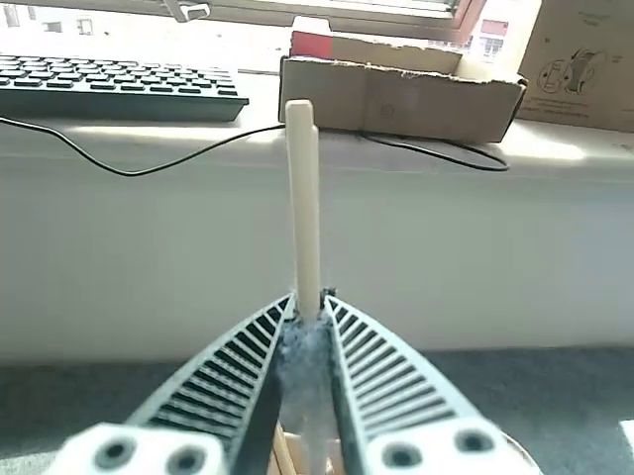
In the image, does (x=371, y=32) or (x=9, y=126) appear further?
(x=371, y=32)

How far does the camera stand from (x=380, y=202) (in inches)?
16.46

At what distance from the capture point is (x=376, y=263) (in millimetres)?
459

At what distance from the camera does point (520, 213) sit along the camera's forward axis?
0.44 meters

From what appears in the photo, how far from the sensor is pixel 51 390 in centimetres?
45.4

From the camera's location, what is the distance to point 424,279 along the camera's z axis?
0.48 meters

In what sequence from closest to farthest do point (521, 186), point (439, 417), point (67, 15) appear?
point (439, 417) → point (521, 186) → point (67, 15)

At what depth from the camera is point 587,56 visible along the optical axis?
16.66 inches

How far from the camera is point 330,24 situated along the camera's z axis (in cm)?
71.3

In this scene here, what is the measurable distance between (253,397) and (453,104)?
31.9 centimetres

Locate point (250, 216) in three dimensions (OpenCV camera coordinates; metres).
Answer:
(-0.061, -0.022, 0.412)

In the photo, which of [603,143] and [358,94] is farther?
[603,143]

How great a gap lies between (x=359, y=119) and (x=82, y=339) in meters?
0.36

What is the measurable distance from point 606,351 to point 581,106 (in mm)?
331

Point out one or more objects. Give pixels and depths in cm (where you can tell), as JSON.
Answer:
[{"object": "pale wooden chopstick", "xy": [302, 198]}, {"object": "cardboard box", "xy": [396, 93], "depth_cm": 34.5}, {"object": "keyboard", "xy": [119, 85], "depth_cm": 34.5}]

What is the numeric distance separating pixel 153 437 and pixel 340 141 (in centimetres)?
31.1

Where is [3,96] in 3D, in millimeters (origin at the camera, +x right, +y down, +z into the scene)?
(-218, -100, 311)

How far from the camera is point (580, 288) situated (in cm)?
51.2
